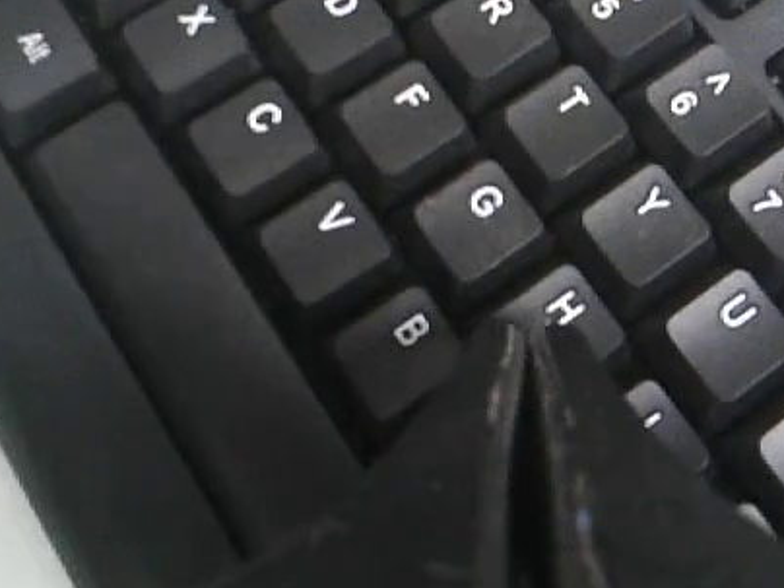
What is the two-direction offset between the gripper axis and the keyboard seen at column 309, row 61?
It's 1.2 in to the left and 1.6 in up.
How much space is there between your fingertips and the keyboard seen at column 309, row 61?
Looks like 2.5 in.
